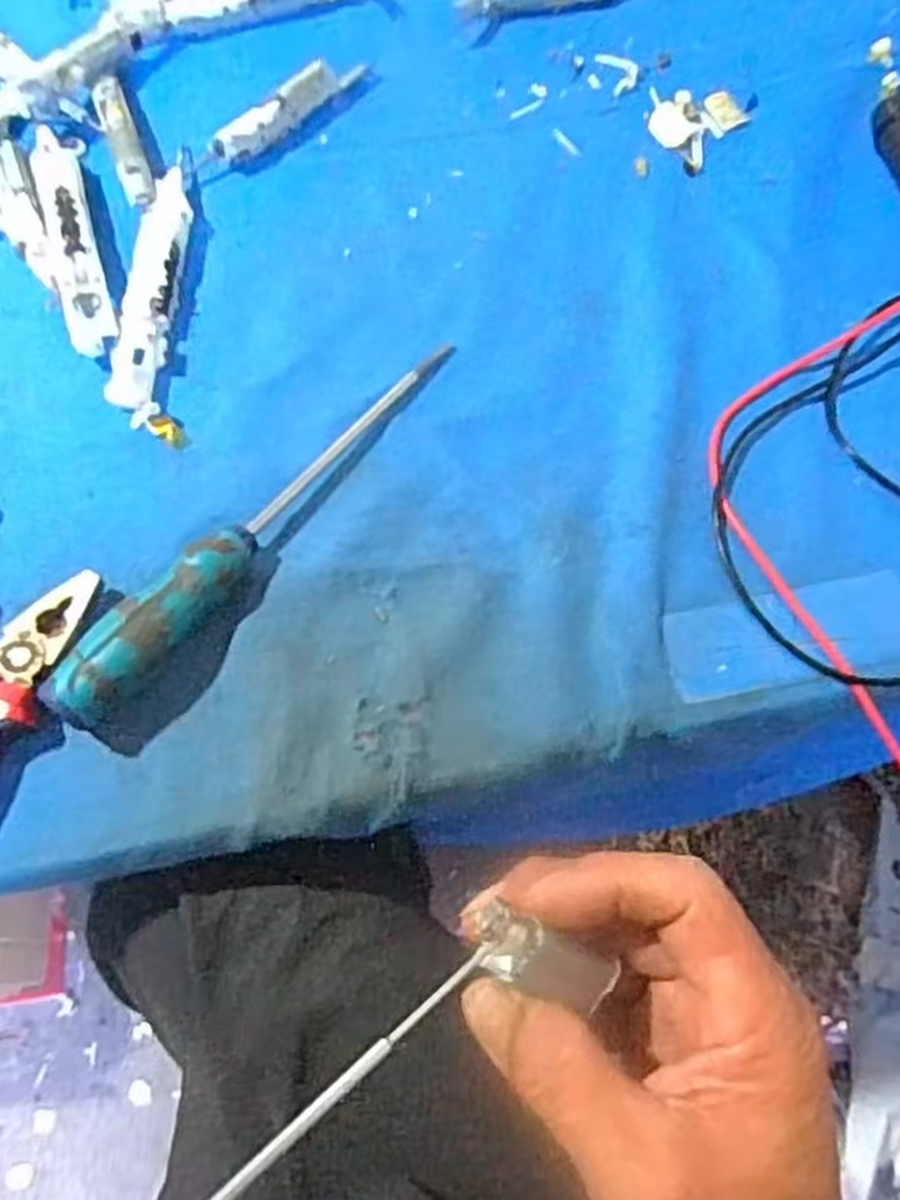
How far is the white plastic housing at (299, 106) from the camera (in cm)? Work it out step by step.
Edge pixels: (225, 164), (363, 65)
Physical span ≈ 9.4 cm
Span in pixels = √((363 − 225)² + (164 − 65)²) = 170 px
Focal length ≈ 910 px
Depth = focal length × physical span / span in pixels = 910 × 9.4 / 170 = 50.3 cm
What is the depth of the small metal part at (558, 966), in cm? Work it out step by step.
Edge pixels: (478, 911), (618, 980)
Physical span ≈ 4.3 cm
Span in pixels = √((618 − 478)² + (980 − 911)²) = 156 px
Depth = focal length × physical span / span in pixels = 910 × 4.3 / 156 = 25.1 cm
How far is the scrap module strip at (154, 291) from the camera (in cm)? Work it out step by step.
Edge pixels: (181, 155), (134, 428)
Physical span ≈ 14.1 cm
Span in pixels = √((181 − 134)² + (428 − 155)²) = 277 px
Depth = focal length × physical span / span in pixels = 910 × 14.1 / 277 = 46.3 cm
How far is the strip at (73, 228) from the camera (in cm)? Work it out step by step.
Edge pixels: (45, 126), (98, 360)
Physical span ≈ 12.5 cm
Span in pixels = √((98 − 45)² + (360 − 126)²) = 240 px
Depth = focal length × physical span / span in pixels = 910 × 12.5 / 240 = 47.4 cm
